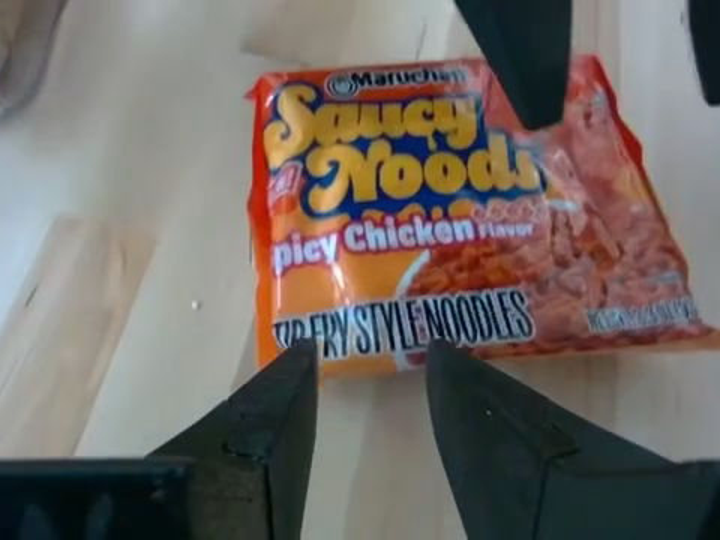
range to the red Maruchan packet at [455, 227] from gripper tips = 5 centimeters.
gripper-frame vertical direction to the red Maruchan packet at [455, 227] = Up.
